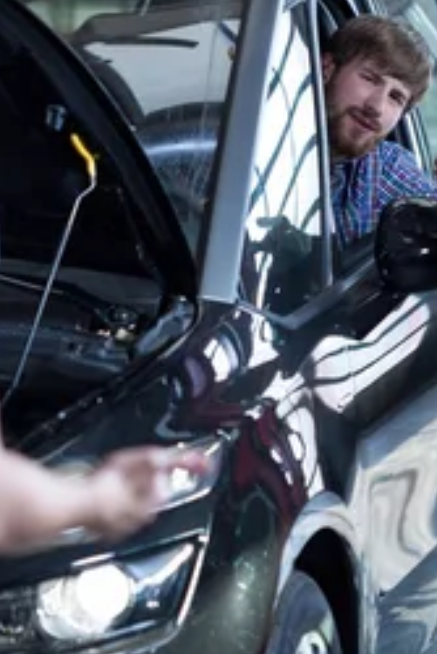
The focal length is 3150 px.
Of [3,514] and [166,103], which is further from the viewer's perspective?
[166,103]

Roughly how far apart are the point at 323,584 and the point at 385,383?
0.41m

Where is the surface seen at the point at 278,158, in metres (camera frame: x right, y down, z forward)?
(0.10, -0.29, 5.41)

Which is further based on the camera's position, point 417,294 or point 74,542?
point 417,294

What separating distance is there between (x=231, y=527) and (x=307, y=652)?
37 centimetres

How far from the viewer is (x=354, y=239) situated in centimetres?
572

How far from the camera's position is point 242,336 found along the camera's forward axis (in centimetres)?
505

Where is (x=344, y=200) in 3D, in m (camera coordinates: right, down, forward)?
(0.23, -0.23, 5.81)

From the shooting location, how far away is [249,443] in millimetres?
4852

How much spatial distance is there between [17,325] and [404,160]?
3.80 ft

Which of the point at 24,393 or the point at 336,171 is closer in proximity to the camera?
the point at 24,393

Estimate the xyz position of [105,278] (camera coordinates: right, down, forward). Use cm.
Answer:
(-19, -8, 525)

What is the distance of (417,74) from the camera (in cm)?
598

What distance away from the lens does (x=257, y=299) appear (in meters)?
5.18

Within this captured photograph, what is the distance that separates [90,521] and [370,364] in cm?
248

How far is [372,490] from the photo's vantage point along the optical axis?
5.39 metres

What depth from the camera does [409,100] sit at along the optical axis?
19.8 ft

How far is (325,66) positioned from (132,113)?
53cm

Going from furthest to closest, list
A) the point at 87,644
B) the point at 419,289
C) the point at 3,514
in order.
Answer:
the point at 419,289 > the point at 87,644 > the point at 3,514

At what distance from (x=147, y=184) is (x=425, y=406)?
0.93m

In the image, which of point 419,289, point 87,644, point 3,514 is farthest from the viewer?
point 419,289

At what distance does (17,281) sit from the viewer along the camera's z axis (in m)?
5.33

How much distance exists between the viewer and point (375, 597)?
17.8 feet
